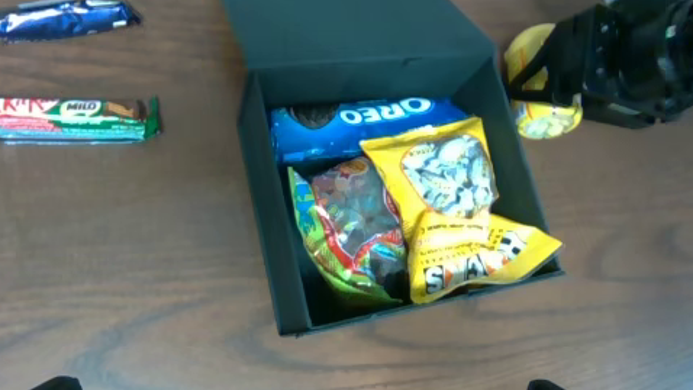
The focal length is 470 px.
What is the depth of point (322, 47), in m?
0.341
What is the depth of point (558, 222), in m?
0.441
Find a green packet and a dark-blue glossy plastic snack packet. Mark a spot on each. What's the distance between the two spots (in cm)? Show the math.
Green packet: pixel (19, 121), depth ≈ 33.0 cm
Dark-blue glossy plastic snack packet: pixel (67, 18), depth ≈ 35.7 cm
Difference across the image ≈ 8.8 cm
Depth difference = 35.7 − 33.0 = 2.7 cm
Distance = √(difference across the image² + depth difference²) = √(8.8² + 2.7²) = 9.2 cm
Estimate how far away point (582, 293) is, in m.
0.430
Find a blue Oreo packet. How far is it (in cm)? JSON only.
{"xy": [318, 132], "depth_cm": 35.7}
